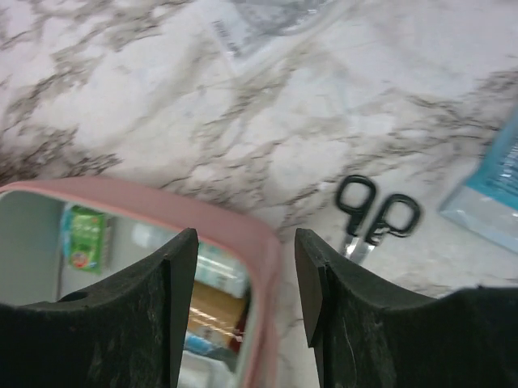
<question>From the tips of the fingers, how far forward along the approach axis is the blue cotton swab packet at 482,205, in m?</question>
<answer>0.057 m or so.</answer>
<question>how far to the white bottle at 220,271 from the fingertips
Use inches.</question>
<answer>3.7 in in a straight line.</answer>
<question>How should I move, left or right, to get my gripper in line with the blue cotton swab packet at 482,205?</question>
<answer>Right.</answer>
